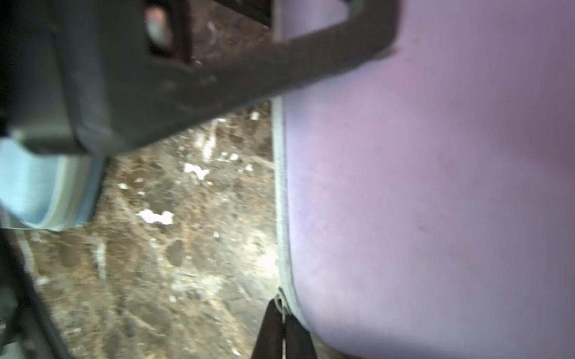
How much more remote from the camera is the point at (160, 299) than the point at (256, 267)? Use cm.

Around 2.6 centimeters

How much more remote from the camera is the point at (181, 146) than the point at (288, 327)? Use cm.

Around 7.5 centimeters

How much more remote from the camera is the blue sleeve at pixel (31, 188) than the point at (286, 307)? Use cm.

Around 6.2 centimeters

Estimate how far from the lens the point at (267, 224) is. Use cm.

Around 12.1 centimeters

